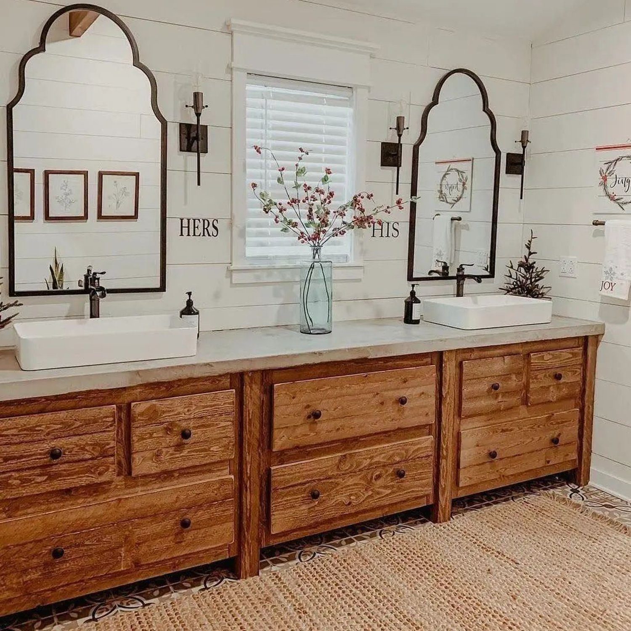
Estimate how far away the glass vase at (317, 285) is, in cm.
296.5
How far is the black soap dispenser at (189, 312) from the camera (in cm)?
274.6
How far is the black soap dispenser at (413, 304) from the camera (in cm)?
321.5
